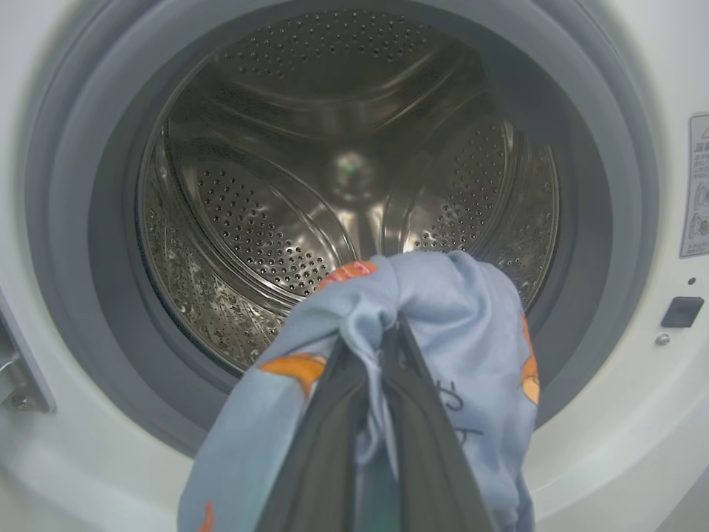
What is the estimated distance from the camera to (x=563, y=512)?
0.275 metres

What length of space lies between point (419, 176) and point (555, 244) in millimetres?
294

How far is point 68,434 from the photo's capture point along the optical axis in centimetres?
22.4

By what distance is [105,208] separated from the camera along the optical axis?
0.176 meters

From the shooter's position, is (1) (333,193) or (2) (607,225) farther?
(1) (333,193)

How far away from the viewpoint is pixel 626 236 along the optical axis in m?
0.182

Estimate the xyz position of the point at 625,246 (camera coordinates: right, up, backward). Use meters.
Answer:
(0.149, 0.011, -0.185)

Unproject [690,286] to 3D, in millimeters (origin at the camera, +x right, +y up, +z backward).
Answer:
(206, -13, -200)

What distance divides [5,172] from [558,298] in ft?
0.977

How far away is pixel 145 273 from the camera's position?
245 mm

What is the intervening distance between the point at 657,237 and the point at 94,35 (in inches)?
10.90

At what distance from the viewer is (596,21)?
0.133 m

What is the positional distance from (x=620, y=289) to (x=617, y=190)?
0.063m

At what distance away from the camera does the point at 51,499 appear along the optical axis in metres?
0.230

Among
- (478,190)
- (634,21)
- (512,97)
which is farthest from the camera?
(478,190)

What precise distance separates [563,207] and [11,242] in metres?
0.284

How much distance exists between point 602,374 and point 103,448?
32.7cm

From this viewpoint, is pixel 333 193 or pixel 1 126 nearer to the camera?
pixel 1 126

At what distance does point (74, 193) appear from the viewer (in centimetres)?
15.7

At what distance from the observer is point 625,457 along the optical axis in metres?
0.253

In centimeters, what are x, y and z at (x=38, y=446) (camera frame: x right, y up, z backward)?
(-19.1, -10.9, -22.6)

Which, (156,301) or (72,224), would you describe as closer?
(72,224)

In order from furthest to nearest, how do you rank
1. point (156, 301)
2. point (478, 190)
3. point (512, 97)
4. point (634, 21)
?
point (478, 190) → point (156, 301) → point (512, 97) → point (634, 21)
